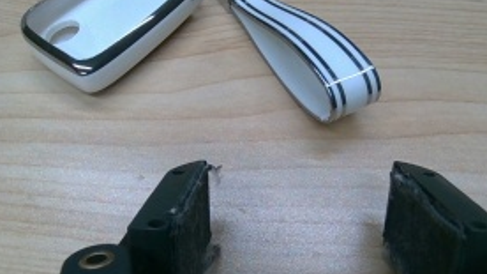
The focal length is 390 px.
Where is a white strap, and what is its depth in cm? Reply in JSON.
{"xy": [309, 53], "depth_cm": 11.8}
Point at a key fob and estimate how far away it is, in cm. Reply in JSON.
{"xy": [110, 23], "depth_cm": 13.2}
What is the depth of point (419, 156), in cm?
12.3
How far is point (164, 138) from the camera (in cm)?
12.6
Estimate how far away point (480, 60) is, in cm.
14.4
